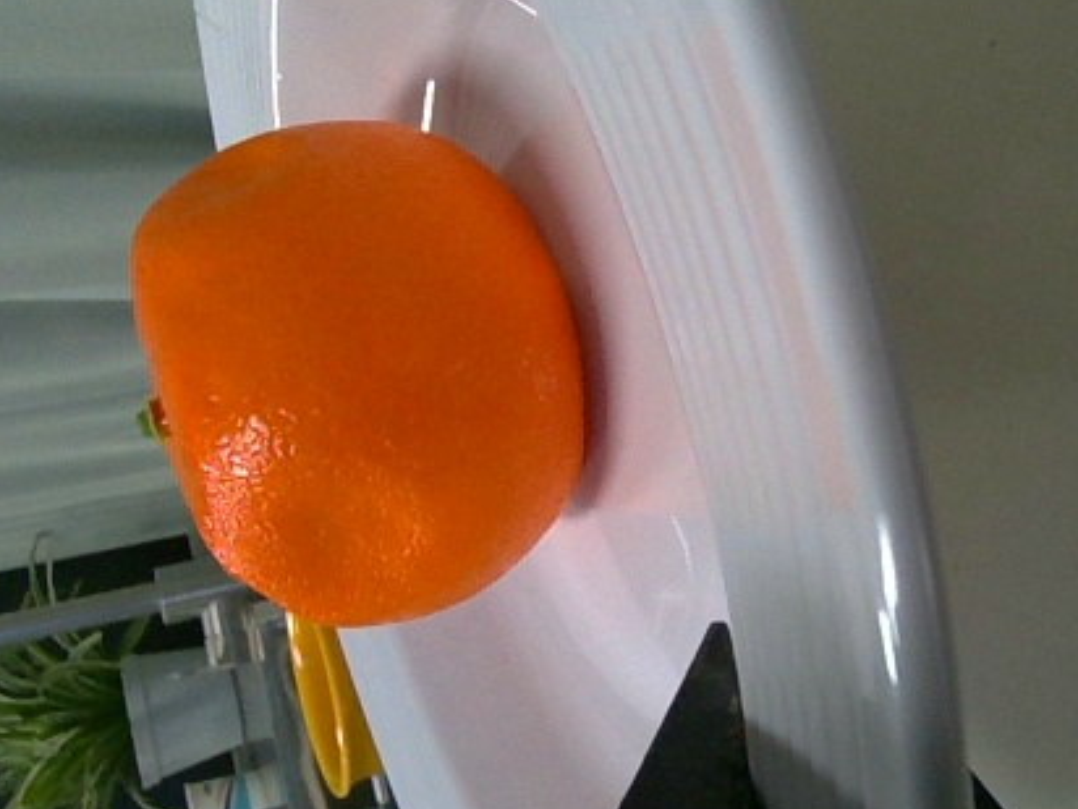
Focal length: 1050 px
the orange camera range = 130 mm
width of the orange = 56 mm
3D distance between the orange near (x=354, y=312) and the plate near (x=597, y=17) = 75 mm
